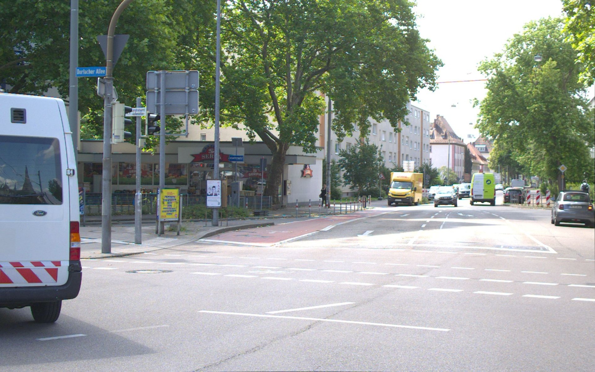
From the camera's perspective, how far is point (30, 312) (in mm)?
10063

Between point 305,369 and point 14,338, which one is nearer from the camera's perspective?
point 305,369

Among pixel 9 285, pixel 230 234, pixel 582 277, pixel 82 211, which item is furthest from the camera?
pixel 230 234

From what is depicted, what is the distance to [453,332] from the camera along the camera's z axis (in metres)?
10.6

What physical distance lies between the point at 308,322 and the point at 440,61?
51161 millimetres

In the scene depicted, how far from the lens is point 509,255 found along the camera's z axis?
884 inches

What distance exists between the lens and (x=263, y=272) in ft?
57.2

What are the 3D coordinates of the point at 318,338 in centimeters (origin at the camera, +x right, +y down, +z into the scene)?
(22, 147, 1011)

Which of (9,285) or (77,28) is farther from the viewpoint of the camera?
(77,28)

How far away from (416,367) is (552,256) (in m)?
14.5

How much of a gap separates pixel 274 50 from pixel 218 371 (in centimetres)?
5632

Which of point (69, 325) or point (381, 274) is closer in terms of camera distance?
point (69, 325)

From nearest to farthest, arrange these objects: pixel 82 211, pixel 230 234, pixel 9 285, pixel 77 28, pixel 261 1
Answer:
pixel 9 285 < pixel 82 211 < pixel 230 234 < pixel 77 28 < pixel 261 1

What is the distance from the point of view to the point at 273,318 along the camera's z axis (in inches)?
456

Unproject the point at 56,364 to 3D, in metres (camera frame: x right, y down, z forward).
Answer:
(-2.00, 1.51, 8.87)

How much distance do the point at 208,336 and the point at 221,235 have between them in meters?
19.2

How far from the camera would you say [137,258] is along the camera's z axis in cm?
2127

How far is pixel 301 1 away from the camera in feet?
207

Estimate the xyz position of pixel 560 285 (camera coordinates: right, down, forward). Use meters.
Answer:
(3.96, 1.53, 15.84)

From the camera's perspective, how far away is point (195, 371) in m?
8.33

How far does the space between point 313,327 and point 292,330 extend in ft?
0.96

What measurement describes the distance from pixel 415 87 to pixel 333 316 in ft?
159

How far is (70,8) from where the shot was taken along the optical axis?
35.5 metres
